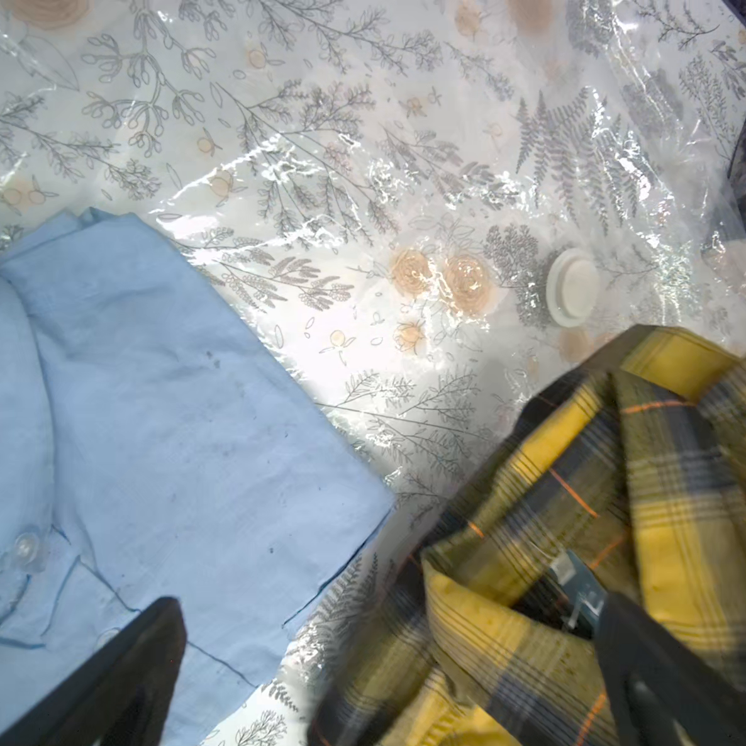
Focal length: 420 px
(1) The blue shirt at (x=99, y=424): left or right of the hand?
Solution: Left
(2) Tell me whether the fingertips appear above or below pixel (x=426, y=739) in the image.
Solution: Above
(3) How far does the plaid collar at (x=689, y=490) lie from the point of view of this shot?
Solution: Around 17.8 centimetres
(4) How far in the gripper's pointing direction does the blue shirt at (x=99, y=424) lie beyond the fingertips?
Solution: Around 11.7 centimetres
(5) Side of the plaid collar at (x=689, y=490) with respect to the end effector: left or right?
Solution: Right
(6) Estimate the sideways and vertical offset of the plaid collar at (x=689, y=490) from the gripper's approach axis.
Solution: 12.9 centimetres right / 3.3 centimetres down
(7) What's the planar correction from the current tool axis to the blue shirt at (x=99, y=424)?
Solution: 14.2 centimetres left / 3.0 centimetres down
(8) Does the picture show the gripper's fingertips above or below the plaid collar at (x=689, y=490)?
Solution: Below
